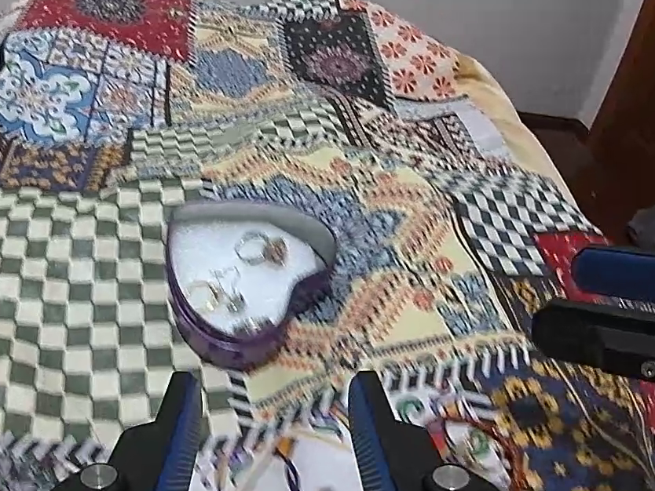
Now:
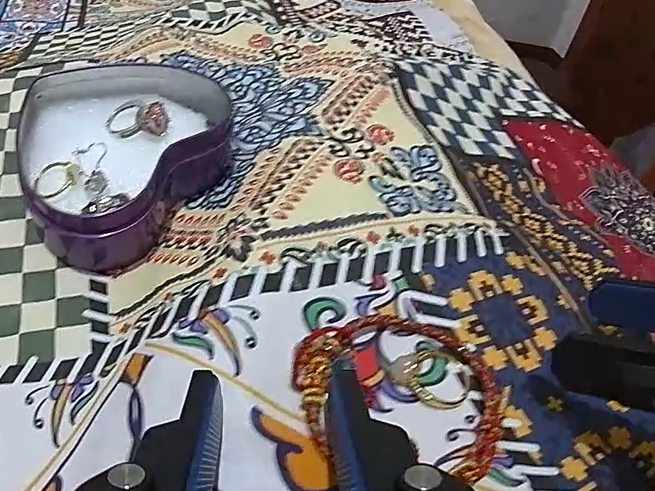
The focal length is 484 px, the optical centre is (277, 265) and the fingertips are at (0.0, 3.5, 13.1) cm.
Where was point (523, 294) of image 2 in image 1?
[542, 394]
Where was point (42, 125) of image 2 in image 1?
[182, 246]
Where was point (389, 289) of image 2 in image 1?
[452, 393]
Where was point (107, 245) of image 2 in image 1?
[243, 350]
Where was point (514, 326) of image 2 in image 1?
[535, 418]
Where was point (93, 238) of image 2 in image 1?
[236, 346]
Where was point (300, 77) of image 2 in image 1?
[378, 207]
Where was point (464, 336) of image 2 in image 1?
[501, 425]
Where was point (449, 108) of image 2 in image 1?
[493, 232]
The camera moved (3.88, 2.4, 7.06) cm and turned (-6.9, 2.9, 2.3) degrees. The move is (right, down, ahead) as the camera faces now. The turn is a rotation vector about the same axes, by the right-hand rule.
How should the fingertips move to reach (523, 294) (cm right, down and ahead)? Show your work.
Match in image 1: (542, 394)
Lens distortion: too large to triangulate
Estimated depth ≈ 16.7 cm
Right of the camera ≈ 9.4 cm
Down from the camera ≈ 1.1 cm
From the fingertips = (right, down, depth) - fingertips = (9.4, 1.1, 16.7) - (0.0, 3.5, 13.1) = (9.4, -2.4, 3.6) cm
Would closing now pinch that exact spot? no
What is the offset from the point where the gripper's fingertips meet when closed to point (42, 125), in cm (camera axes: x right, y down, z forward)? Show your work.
Match in image 1: (182, 246)
Lens distortion: too large to triangulate
Estimated depth ≈ 20.0 cm
Right of the camera ≈ -10.9 cm
Down from the camera ≈ -6.5 cm
From the fingertips = (right, down, depth) - fingertips = (-10.9, -6.5, 20.0) - (0.0, 3.5, 13.1) = (-10.9, -10.0, 6.9) cm
Would closing now pinch that exact spot? no
